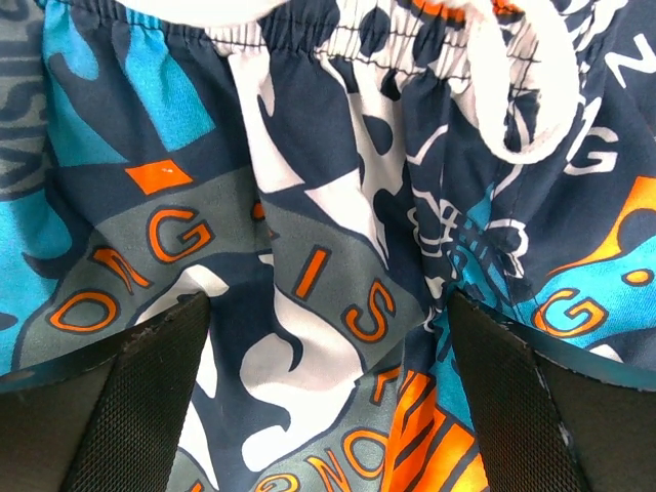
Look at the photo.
- range offset point x=393, y=175 behind point x=145, y=457: 3 cm
- range offset point x=268, y=71 behind point x=600, y=379: 5 cm
- range offset point x=202, y=201 behind point x=128, y=340: 3 cm
- Euclidean distance point x=145, y=457 to point x=268, y=71: 11 cm
- point x=101, y=417 camera depth: 8 cm
- real distance point x=202, y=201 to point x=101, y=417: 7 cm
